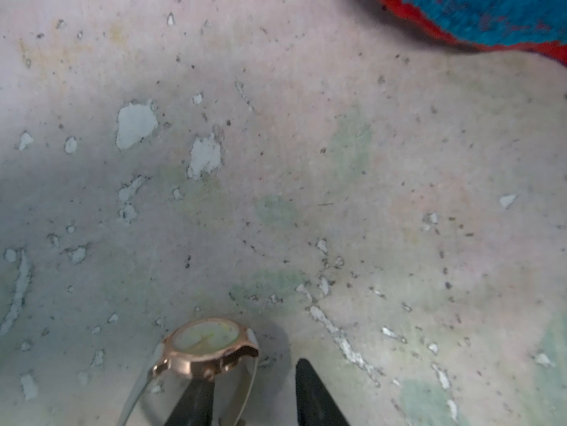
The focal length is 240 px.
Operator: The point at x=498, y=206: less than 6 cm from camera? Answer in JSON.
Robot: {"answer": false}
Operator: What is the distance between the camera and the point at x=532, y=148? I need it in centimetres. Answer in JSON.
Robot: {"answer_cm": 10.9}
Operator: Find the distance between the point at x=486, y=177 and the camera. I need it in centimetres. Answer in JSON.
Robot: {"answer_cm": 10.8}
